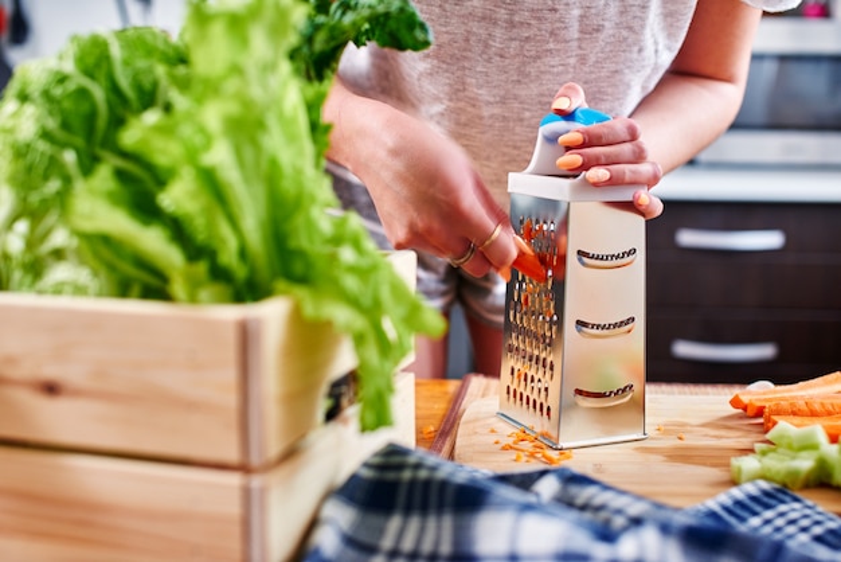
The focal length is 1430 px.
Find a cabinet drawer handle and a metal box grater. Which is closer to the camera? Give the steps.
Cabinet drawer handle: at (730, 239), depth ≈ 185.9 cm
Metal box grater: at (577, 309), depth ≈ 96.3 cm
Depths: 96.3 < 185.9
Closer to the camera: metal box grater
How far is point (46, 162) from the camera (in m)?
0.74
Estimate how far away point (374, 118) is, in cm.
102.8
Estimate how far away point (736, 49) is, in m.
1.23
